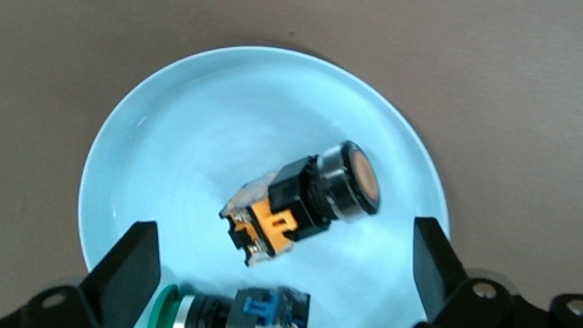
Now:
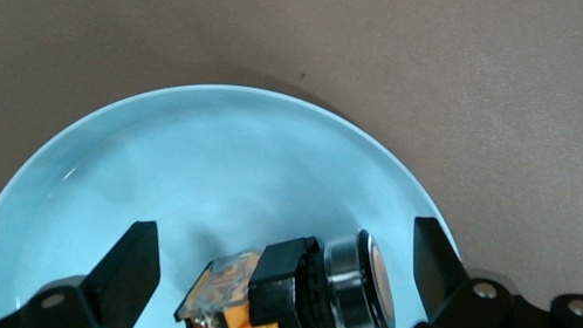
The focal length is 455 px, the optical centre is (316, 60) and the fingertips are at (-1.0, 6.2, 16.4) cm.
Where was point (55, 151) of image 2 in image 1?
[129, 106]
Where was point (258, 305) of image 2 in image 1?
[275, 200]
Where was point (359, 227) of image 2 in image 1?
[346, 139]
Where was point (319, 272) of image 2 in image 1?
[316, 174]
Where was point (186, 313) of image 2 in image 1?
[227, 211]
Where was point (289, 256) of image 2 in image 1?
[297, 168]
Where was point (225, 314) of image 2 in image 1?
[253, 208]
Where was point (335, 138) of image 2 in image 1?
[323, 77]
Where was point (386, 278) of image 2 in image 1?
[373, 174]
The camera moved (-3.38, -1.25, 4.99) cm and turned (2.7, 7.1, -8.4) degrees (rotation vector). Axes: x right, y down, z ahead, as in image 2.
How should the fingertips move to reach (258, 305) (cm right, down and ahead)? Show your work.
Match in image 1: (275, 200)
Lens distortion: small
Without the rotation = (275, 200) rotated by (-2.7, -7.1, 8.4) degrees = (194, 215)
Disparity in y = 215 - 305 = -90 px
Pixels from centre = 215 - 60 = 155 px
Depth = (focal length × move down - pixels from centre × move ahead) / disparity = (455 × (-1.25) - 155 × 4.99) / (-90) = (-568.75 - 773.45) / (-90) = -1342.2 / (-90) = 14.9 cm
Right of the camera = (x - centre x) × depth / focal length = (258 - 316) × 14.9 / 455 = -1.9 cm
Down from the camera = (y - centre y) × depth / focal length = (305 - 60) × 14.9 / 455 = 8.0 cm
From the fingertips = (right, down, depth) - fingertips = (-1.9, 8.0, 14.9) - (-1.0, 6.2, 16.4) = (-0.9, 1.8, -1.5) cm
Between the fingers? maybe
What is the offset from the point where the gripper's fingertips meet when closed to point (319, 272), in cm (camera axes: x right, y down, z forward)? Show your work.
Match in image 1: (316, 174)
Lens distortion: small
Without the rotation = (316, 174) rotated by (-2.7, -7.1, 8.4) degrees = (240, 193)
Disparity in x = 240 - 319 = -79 px
Pixels from centre = 240 - 316 = -76 px
Depth = (focal length × move right - pixels from centre × move ahead) / disparity = (455 × (-3.38) - (-76) × 4.99) / (-79) = (-1537.9 - (-379.24)) / (-79) = -1158.66 / (-79) = 14.7 cm
Right of the camera = (x - centre x) × depth / focal length = (319 - 316) × 14.7 / 455 = 0.1 cm
Down from the camera = (y - centre y) × depth / focal length = (272 - 60) × 14.7 / 455 = 6.8 cm
From the fingertips = (right, down, depth) - fingertips = (0.1, 6.8, 14.7) - (-1.0, 6.2, 16.4) = (1.1, 0.6, -1.7) cm
Between the fingers? yes
